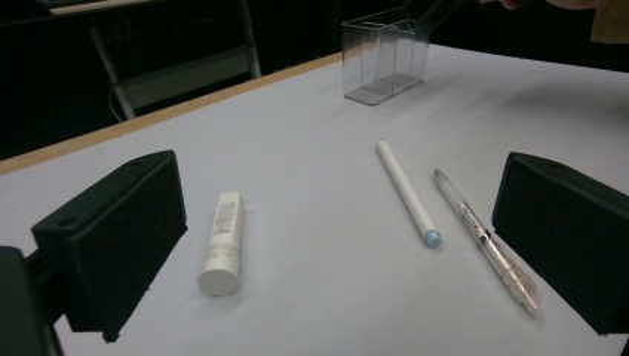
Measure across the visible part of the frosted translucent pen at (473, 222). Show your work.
Real size ~ 14.0 cm
Edges: (435, 171), (541, 313)
Size in the image = sqrt((541 - 435)**2 + (313 - 171)**2) = 177 px
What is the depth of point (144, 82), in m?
1.659
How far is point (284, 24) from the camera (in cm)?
245.0
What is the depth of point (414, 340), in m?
0.184
